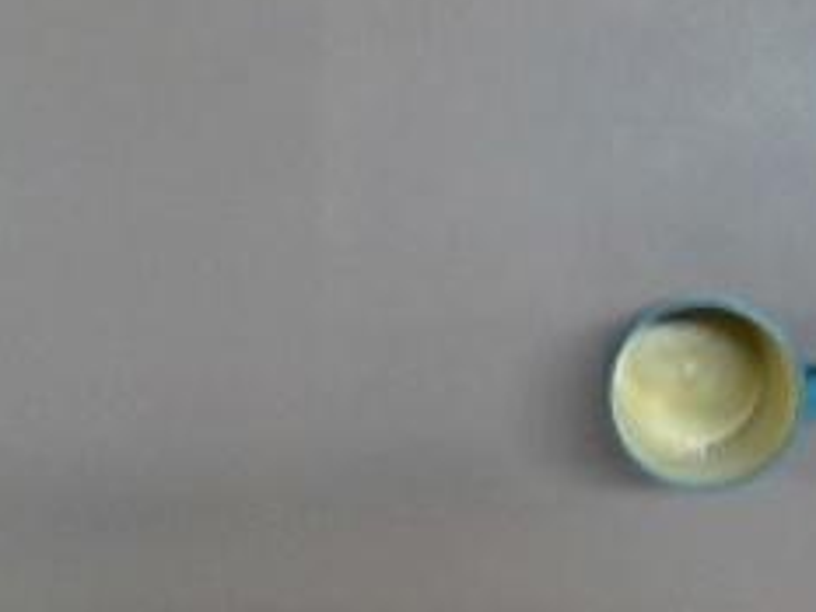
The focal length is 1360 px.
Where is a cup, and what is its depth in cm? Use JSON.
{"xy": [712, 389], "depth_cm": 65.4}
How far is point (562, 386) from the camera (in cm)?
65.8
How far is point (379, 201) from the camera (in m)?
0.65
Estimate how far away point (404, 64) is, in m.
0.64
